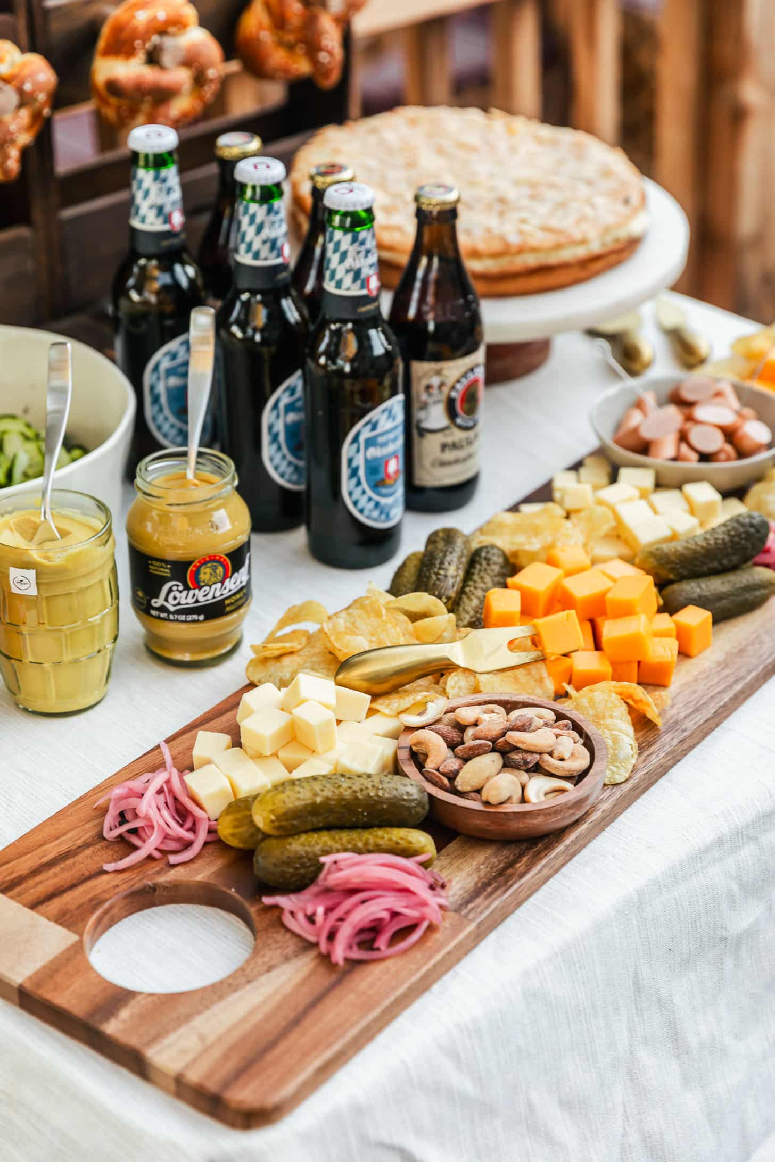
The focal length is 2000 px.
Compute the depth of the glass jar of mustard located at (189, 557) in camera coordinates.
1.062 m.
How far off is pixel (615, 685) from whoever took this picture?
1.065 m.
Quick one: pixel (568, 163) nearer the lens than the wooden nut bowl located at (512, 812)? Write 1 for yes and 0 for no.
0
Tell me the distance from the camera to the green glass beer bottle located at (353, 399).
1.144 m.
Compute the depth of pixel (526, 829) in camera coordinates.
0.968 m.
camera to pixel (186, 554) distance pls
1.062 m.
